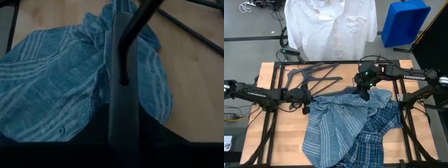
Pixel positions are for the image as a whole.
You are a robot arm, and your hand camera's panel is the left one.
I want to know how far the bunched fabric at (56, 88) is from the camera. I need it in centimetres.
29 cm
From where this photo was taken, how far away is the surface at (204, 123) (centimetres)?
27 cm
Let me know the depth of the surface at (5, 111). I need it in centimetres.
31 cm
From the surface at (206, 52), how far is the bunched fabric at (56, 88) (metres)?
0.30 m
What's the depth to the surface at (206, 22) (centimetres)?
32 cm
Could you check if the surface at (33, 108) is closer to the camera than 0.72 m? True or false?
True
